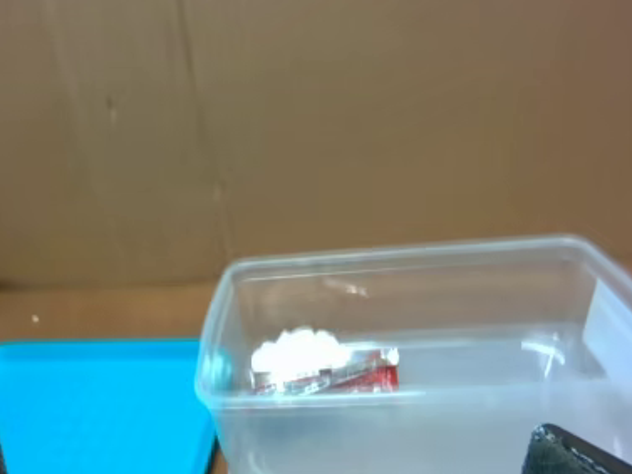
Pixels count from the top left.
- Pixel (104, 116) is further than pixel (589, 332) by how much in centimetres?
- Approx. 13.3 cm.
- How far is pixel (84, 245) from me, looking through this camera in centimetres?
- Approx. 68.1 cm.
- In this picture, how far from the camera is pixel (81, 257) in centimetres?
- Approx. 68.9 cm.
